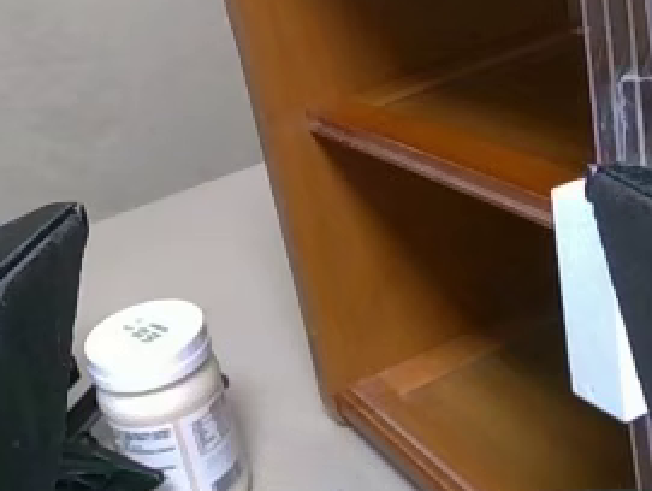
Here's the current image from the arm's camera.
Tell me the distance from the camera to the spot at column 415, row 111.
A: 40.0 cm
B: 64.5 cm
A
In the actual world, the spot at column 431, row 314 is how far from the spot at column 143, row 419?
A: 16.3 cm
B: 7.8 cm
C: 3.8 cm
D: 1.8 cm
A
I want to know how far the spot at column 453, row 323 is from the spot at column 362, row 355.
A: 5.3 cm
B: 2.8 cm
A
